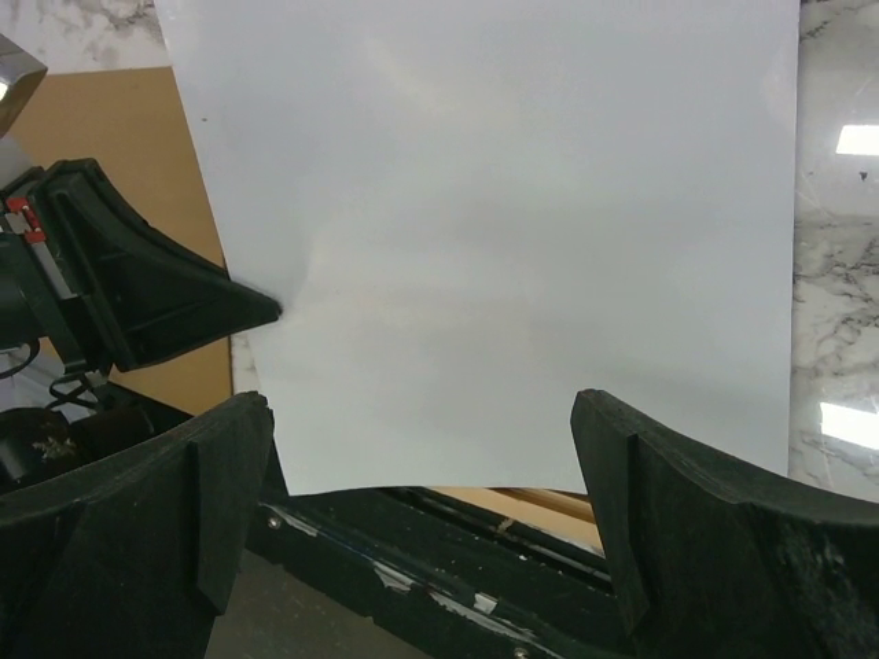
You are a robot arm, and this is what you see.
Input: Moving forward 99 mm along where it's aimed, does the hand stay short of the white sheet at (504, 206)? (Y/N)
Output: Y
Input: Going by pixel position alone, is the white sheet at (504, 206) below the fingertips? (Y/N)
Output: N
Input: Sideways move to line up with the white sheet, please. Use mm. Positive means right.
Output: +41
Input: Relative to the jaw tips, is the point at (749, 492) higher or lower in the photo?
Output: lower
